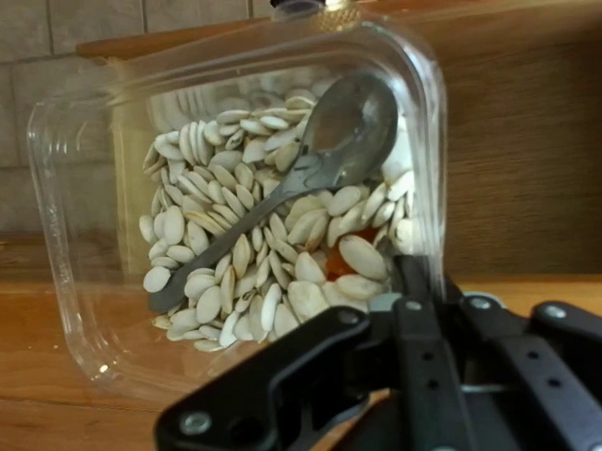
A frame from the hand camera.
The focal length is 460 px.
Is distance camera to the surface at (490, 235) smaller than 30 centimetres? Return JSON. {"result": false}
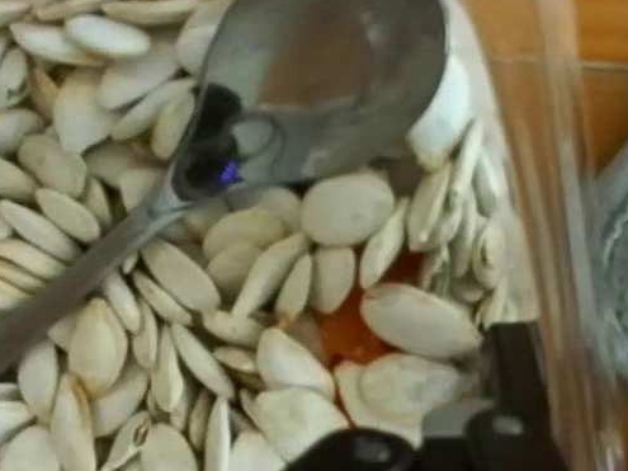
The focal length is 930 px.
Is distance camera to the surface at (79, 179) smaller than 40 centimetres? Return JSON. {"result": true}
